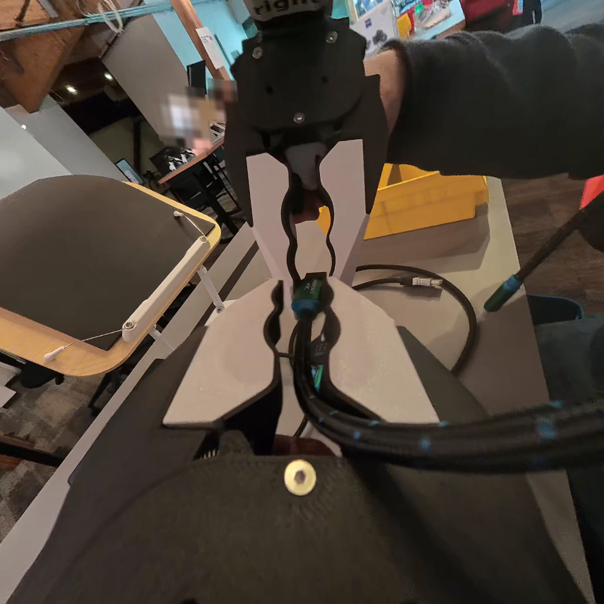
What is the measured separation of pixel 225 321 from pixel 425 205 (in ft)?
1.450

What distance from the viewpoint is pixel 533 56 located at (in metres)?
0.171

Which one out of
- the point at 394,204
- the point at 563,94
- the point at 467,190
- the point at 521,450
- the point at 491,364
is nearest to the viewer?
the point at 521,450

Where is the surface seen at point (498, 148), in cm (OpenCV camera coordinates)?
(15.5, -12.0, 19.9)

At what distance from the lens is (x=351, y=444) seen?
0.059 metres

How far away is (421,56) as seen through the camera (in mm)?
173

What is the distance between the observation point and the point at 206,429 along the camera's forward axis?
62 mm

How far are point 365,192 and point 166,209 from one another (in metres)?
0.465

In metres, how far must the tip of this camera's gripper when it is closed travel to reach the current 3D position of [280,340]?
0.316

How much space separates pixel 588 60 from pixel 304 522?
302 millimetres

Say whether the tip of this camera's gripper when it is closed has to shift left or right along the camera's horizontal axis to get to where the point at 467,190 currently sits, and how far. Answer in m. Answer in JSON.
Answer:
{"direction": "right", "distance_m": 0.252}

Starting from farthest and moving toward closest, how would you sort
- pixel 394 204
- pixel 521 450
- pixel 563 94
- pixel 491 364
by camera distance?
pixel 394 204, pixel 491 364, pixel 563 94, pixel 521 450

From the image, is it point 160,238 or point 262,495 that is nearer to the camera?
point 262,495

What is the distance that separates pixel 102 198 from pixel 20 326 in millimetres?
258

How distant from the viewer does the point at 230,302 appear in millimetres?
611

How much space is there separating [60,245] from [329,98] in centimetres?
46.3

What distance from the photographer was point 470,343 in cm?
28.6

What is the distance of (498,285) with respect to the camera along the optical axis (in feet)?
1.072

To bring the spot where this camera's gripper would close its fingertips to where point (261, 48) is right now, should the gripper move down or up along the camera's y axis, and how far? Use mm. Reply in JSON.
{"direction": "up", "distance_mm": 128}

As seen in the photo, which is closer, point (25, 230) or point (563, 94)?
point (563, 94)

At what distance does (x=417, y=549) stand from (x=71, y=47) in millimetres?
6926

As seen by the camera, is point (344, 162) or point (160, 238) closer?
point (344, 162)

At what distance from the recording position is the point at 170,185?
107.82 inches

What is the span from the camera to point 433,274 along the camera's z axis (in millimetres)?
377

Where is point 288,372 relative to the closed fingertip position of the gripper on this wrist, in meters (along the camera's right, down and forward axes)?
(-0.022, 0.120, 0.250)

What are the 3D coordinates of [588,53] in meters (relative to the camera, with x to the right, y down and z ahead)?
(0.191, -0.165, 0.169)

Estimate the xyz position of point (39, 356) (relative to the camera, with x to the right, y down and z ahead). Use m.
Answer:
(-0.321, 0.067, 0.311)
